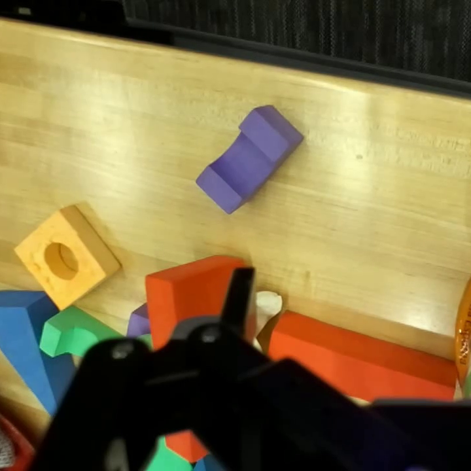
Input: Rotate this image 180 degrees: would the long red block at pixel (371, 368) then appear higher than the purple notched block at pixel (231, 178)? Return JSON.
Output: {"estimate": "yes"}
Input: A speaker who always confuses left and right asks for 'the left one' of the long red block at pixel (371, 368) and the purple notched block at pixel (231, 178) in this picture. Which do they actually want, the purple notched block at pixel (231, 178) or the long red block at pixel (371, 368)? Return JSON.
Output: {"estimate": "the long red block"}
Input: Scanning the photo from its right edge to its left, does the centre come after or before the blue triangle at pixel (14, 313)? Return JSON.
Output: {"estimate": "before"}
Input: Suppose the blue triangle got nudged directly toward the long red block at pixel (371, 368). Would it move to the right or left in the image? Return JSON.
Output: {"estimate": "right"}
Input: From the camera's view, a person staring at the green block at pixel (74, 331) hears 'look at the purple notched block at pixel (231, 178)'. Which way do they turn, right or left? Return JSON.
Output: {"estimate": "right"}
